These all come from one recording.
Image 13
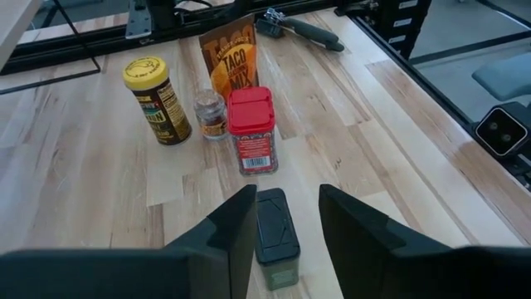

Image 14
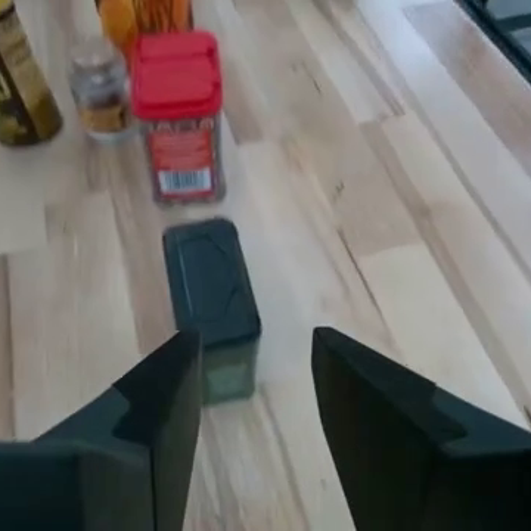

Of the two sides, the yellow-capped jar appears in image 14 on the left.
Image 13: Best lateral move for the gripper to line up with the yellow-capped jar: left.
